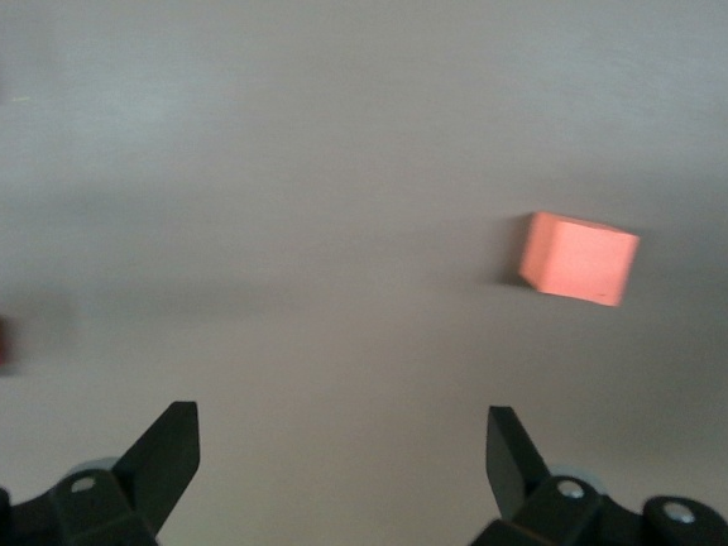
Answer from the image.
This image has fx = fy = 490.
Q1. The orange block at (574, 258) — how wide is it in reality?
A1. 8.5 centimetres

Q2. camera to the orange block at (574, 258) distance pls
A2. 38.5 centimetres

